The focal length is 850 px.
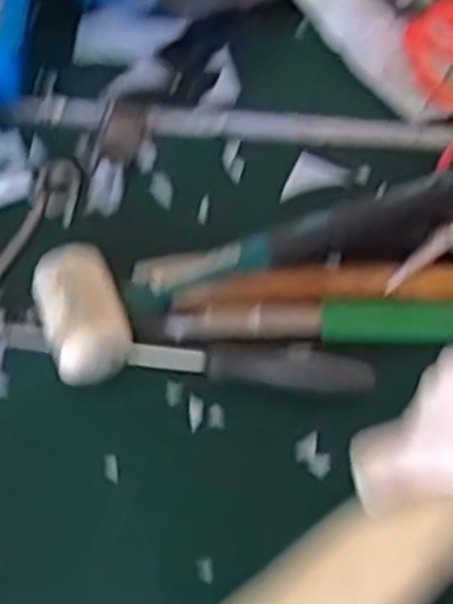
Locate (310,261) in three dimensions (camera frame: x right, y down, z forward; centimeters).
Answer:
(5.5, -2.6, 56.7)

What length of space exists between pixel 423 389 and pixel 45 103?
14.05 inches

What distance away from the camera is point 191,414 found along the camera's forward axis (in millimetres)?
545

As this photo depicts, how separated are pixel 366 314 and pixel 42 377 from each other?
0.702ft

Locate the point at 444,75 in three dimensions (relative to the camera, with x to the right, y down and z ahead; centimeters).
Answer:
(15.8, -16.4, 63.8)

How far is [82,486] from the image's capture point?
1.742ft

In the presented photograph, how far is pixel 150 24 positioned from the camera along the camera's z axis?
0.64 m

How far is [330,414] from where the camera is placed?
0.54 metres

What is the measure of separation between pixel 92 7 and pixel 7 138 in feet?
0.40

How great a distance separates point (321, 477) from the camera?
533 millimetres

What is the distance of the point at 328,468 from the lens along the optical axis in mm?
533

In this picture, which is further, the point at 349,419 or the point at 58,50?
the point at 58,50

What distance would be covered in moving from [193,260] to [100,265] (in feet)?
0.20

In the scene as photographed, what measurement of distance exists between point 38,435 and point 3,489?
1.57 inches

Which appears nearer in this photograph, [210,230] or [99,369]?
[99,369]

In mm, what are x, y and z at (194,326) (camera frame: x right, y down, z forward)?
(-21, 16, 559)

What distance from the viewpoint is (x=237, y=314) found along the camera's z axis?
0.56 m

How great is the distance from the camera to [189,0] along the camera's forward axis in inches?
24.79

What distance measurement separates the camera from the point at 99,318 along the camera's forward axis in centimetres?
51.4

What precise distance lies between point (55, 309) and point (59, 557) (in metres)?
0.15

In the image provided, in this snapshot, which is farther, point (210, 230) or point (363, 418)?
point (210, 230)
